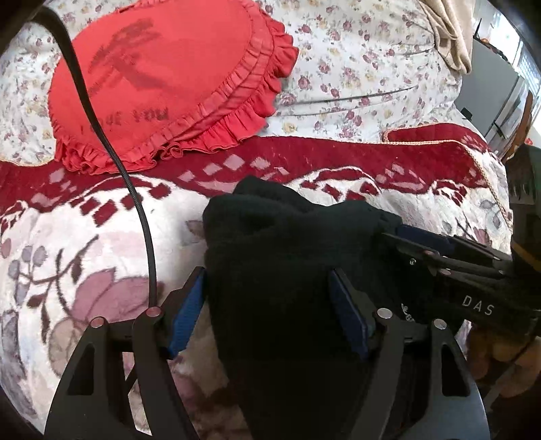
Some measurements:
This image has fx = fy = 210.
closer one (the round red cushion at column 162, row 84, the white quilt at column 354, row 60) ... the round red cushion
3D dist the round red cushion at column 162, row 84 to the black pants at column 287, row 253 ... 23.7 cm
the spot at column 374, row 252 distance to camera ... 13.9 cm
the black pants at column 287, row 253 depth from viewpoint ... 12.0 cm
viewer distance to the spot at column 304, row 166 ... 25.0 cm
